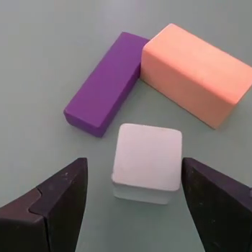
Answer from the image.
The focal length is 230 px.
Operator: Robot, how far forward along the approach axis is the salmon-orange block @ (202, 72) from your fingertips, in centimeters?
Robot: The salmon-orange block @ (202, 72): 3.1 centimeters.
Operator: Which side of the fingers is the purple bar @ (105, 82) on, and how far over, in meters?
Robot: Roughly 0.015 meters to the left for the purple bar @ (105, 82).
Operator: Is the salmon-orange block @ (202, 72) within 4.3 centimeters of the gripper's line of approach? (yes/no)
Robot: no
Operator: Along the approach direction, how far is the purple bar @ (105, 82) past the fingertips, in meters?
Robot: Roughly 0.046 meters.
